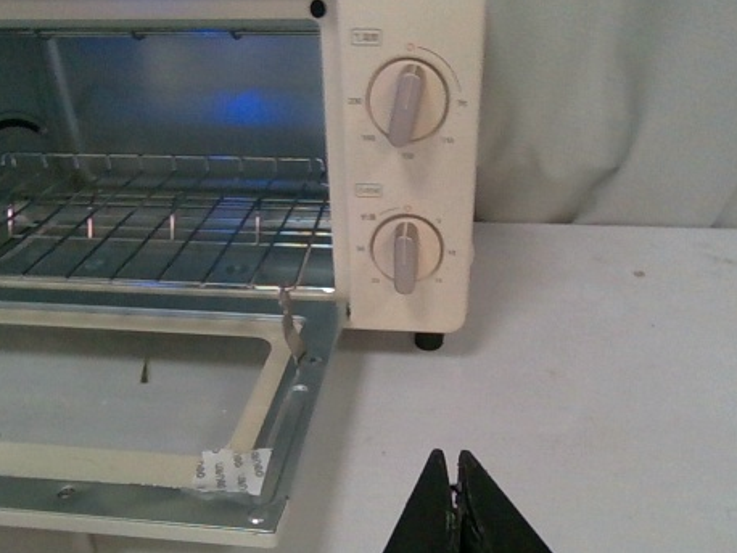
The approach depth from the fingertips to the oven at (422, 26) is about 22.5 cm.
